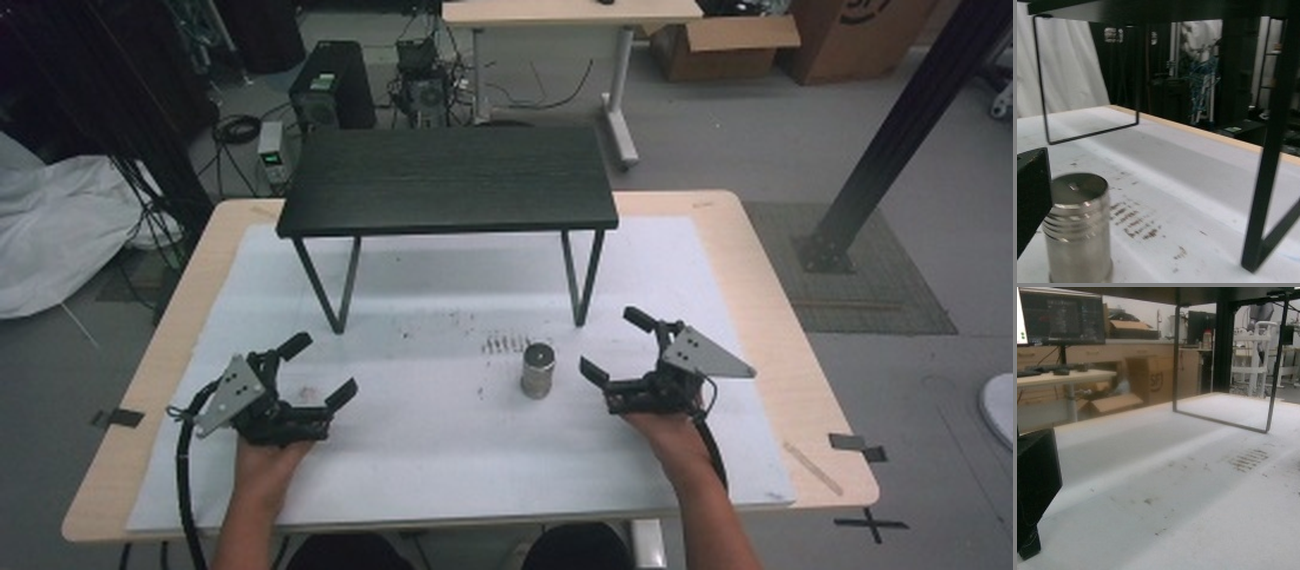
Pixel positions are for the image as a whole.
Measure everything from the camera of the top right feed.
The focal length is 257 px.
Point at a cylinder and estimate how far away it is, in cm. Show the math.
Location: (1078, 228)
Opposite edges: (1042, 229), (1109, 226)
Size in pixels = sqrt((1109 - 1042)**2 + (229 - 226)**2) = 67 px
Physical size ~ 3.8 cm
Distance = focal length * physical size / size in pixels = 257 * 3.8 / 67 = 14.6 cm
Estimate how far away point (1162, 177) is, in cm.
33.7
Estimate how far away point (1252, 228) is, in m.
0.182
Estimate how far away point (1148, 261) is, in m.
0.202
